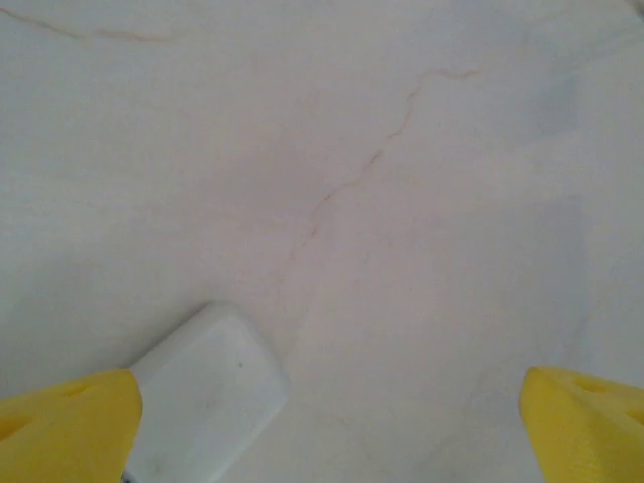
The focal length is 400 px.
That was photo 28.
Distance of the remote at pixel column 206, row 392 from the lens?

Depth: 15.4 centimetres.

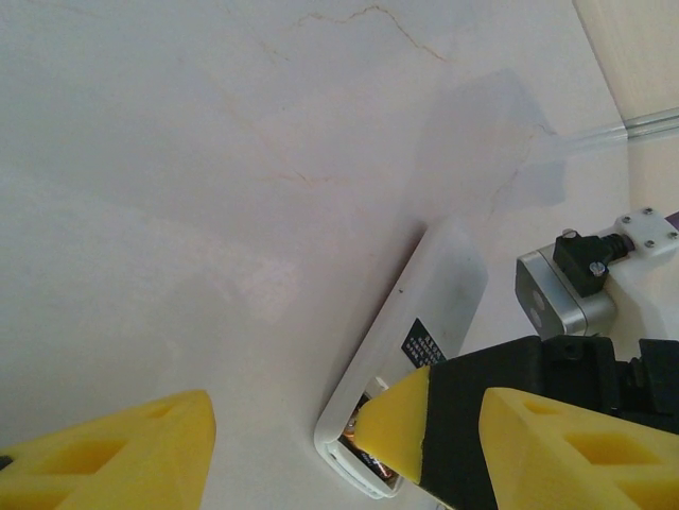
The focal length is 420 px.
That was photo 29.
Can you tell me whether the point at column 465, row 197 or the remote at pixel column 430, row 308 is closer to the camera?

Closer: the remote at pixel column 430, row 308

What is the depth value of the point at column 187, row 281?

Roughly 13.0 centimetres from the viewpoint.

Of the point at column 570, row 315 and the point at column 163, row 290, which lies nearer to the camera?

Should be the point at column 163, row 290.

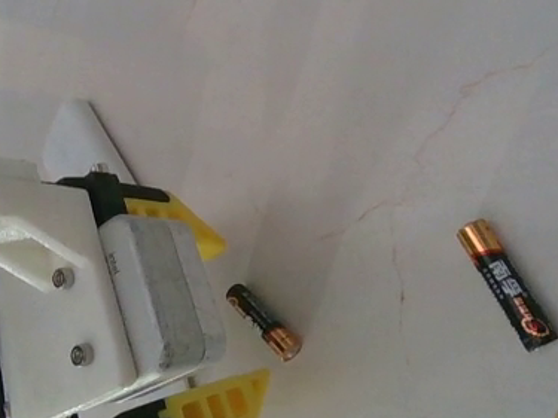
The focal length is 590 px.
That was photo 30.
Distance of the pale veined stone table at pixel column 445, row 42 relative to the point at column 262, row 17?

Estimated: 9.5 centimetres.

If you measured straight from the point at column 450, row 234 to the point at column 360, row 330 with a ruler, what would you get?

5.3 centimetres

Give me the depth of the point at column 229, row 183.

Looks like 28.0 centimetres.

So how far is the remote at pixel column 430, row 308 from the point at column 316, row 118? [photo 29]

It's about 10.0 centimetres.

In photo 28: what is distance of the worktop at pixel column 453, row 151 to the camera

Somewhere near 27.3 centimetres.

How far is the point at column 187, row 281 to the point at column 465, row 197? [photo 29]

It's about 19.6 centimetres.

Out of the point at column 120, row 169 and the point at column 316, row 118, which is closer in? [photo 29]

The point at column 120, row 169, by the look of it.

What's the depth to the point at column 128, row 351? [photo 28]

The camera is 14.9 centimetres from the point at column 128, row 351.

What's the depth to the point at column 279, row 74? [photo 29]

Roughly 16.2 centimetres from the viewpoint.

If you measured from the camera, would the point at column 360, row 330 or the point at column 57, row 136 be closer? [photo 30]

The point at column 360, row 330 is in front.

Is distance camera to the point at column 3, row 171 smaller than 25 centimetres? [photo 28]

Yes.

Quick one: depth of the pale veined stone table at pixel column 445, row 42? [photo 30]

Around 20.7 centimetres.

